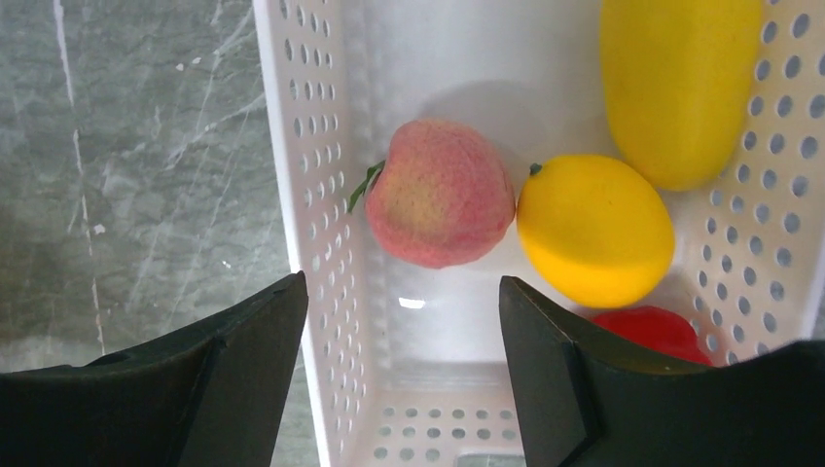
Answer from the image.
Is the lemon located at (596,235) less than 0.08 m away from the gripper tips or not?
Options: Yes | No
No
The red pepper: how far in front of the fingers, along the direction the hand points?
Options: 0.022 m | 0.034 m
0.022 m
What's the distance from the claw tips to the long yellow fruit located at (677,44)?
Options: 0.144 m | 0.068 m
0.144 m
Which direction, left or right, aligns the end effector with the red pepper?
Options: right | left
right
